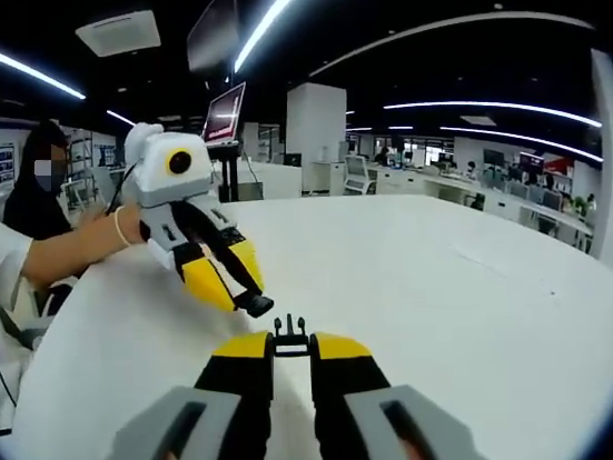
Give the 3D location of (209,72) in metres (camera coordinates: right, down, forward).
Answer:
(-0.523, -0.885, 1.007)

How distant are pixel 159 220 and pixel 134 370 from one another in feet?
0.415

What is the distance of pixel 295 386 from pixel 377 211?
56.0 cm

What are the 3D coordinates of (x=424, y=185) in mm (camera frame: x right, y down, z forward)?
(1479, -564, 2632)

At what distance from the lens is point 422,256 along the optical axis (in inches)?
13.40

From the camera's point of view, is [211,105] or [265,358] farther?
[211,105]

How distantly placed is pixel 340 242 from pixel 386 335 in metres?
0.215

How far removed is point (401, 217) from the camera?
58.7 centimetres

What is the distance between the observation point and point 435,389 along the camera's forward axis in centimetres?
11.8

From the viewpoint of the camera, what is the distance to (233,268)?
17.5cm

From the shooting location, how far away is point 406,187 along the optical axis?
2.854 m

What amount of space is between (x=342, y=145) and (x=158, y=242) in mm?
4493

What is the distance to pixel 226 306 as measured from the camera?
5.84 inches

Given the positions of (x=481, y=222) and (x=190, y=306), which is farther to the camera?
(x=481, y=222)

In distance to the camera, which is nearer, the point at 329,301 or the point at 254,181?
the point at 329,301

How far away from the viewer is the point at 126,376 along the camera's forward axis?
0.350 feet

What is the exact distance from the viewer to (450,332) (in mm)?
173

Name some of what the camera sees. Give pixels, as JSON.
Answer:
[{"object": "seated person", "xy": [40, 179]}]
